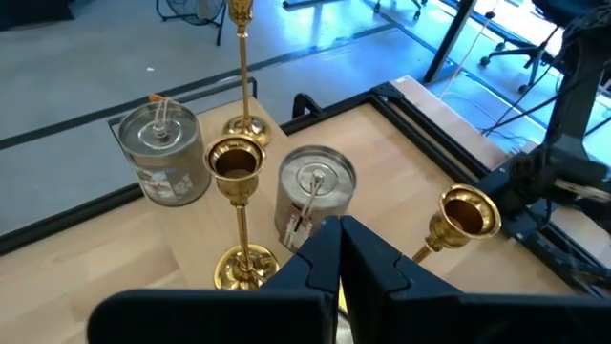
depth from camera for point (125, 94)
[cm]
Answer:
approximately 182.9 centimeters
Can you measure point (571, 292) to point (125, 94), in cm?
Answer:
approximately 213.1 centimeters
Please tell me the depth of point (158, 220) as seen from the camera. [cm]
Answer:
approximately 34.2 centimeters
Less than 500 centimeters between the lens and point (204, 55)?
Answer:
yep
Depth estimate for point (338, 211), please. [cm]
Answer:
approximately 29.0 centimeters
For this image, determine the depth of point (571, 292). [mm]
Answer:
approximately 514 millimeters
